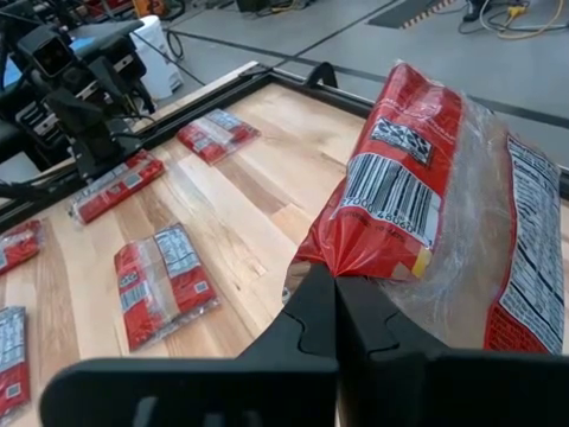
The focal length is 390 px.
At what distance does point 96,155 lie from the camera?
0.720 meters

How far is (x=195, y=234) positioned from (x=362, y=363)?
0.472 m

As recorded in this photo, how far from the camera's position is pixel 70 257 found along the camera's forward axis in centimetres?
56.4

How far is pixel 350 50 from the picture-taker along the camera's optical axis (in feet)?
10.151

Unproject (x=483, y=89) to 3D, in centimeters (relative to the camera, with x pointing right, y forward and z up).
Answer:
(113.1, 217.7, 70.5)

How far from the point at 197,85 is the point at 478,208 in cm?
361.9

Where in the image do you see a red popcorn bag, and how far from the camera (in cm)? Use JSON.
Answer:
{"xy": [401, 178], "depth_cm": 12.0}

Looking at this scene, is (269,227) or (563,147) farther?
(563,147)

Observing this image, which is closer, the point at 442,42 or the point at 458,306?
the point at 458,306

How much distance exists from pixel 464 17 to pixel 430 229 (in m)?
3.399

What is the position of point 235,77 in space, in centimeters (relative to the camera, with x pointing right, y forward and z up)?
(-11.1, 87.0, 30.6)

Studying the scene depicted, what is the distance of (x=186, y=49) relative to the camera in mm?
4415

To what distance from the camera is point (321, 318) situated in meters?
0.072

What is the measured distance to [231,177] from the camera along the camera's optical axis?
1.956ft

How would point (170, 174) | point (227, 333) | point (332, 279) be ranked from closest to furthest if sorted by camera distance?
point (332, 279) < point (227, 333) < point (170, 174)

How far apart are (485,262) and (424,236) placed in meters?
0.029

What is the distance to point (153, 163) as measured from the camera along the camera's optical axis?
0.683 metres

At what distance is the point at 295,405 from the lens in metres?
0.035
